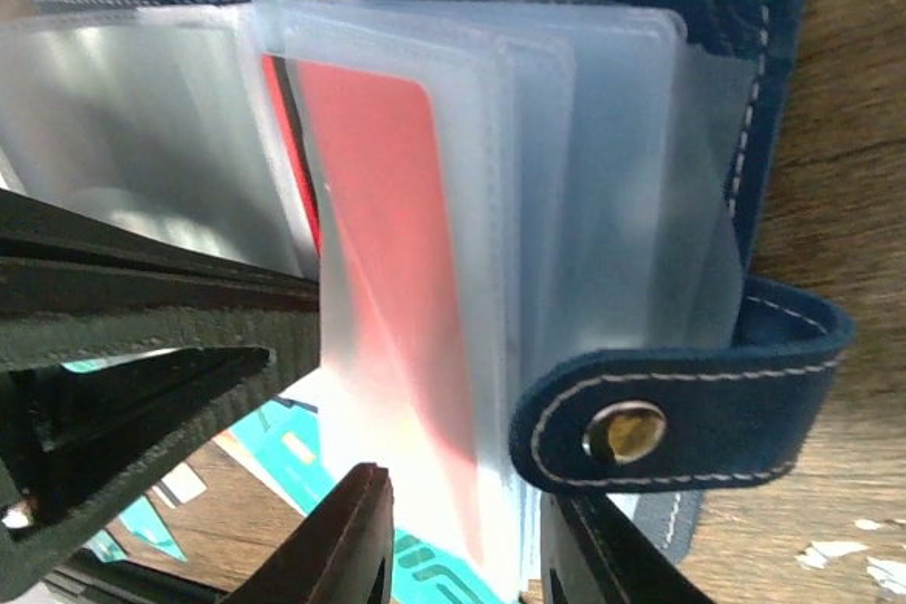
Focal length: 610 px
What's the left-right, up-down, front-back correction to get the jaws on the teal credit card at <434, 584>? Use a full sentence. To land the fingertips on the teal credit card at <434, 584>, translate the gripper 0.9 centimetres left, 8.6 centimetres down and 5.2 centimetres forward.
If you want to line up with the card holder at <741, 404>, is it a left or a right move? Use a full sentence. For alignment with the card holder at <741, 404>, the direction of travel is right.
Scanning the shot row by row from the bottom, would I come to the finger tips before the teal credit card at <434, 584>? No.
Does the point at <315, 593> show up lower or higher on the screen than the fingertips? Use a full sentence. In the image, the point at <315, 593> appears lower than the fingertips.
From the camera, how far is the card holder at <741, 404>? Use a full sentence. The card holder at <741, 404> has a depth from the camera of 6.4 centimetres.
